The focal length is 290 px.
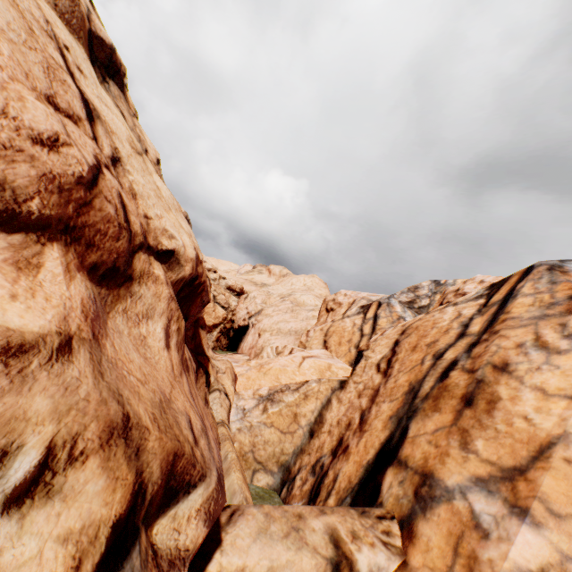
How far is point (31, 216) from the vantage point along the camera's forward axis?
2.85 meters

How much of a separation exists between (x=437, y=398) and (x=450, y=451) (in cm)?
189

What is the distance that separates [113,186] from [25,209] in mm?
1984

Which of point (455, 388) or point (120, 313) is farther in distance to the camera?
point (455, 388)

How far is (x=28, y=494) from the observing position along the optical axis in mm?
2268

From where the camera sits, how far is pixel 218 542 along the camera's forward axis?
5848 mm

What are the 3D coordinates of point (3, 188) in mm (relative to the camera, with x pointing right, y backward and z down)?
(-2645, -2674, -915)

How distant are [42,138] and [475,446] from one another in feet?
28.1

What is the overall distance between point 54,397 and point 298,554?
5.56 metres

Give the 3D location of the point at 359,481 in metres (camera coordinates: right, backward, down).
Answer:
(2.10, -8.15, 5.56)

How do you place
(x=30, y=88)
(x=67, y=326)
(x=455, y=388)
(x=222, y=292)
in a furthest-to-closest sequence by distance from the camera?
(x=222, y=292), (x=455, y=388), (x=30, y=88), (x=67, y=326)

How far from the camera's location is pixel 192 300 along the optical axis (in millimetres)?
9422

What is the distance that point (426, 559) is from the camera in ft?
16.1

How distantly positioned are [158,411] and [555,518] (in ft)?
19.1

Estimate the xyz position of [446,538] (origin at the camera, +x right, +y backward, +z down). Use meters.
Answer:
(2.78, -4.95, 4.37)

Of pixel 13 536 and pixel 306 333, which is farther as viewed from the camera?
pixel 306 333

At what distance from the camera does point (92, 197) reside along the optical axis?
3.73 meters

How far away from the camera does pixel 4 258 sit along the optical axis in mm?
2611

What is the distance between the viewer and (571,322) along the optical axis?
647cm

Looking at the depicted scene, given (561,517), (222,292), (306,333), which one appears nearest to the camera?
(561,517)

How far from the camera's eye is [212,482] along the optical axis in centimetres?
453

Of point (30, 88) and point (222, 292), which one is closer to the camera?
point (30, 88)

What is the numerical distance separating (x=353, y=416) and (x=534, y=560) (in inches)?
324
